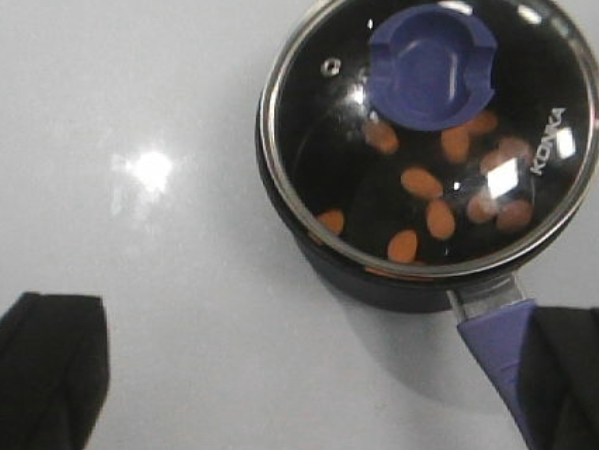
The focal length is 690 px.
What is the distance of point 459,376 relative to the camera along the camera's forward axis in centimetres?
39.4

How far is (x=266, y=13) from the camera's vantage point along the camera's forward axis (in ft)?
1.603

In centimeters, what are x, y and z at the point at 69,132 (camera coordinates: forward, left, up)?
(47.2, 15.7, 6.3)

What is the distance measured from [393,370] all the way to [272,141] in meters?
0.150

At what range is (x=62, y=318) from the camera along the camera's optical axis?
105 millimetres

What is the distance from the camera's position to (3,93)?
48.7cm

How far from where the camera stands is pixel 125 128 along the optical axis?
0.469 meters

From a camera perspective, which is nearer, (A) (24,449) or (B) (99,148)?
(A) (24,449)

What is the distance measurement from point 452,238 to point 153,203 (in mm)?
201

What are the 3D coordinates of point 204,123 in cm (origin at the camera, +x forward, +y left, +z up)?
(46.3, 6.4, 6.9)

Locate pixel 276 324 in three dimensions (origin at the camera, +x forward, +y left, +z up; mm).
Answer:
(414, 14, -59)

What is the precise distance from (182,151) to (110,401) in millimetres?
162

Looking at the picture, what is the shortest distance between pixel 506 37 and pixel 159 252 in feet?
0.792

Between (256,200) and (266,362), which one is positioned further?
(256,200)

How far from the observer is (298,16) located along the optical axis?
19.09 inches

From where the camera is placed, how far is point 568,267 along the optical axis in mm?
406

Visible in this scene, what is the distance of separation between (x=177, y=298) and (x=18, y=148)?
158 millimetres

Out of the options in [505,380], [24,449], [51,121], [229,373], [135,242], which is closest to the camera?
[24,449]

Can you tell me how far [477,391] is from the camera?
0.391 meters

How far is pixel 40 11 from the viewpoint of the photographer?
0.508 metres

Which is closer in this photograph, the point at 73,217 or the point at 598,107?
the point at 598,107

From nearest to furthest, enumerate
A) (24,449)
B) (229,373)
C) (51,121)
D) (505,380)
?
(24,449) < (505,380) < (229,373) < (51,121)

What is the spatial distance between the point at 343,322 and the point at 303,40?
16.5cm
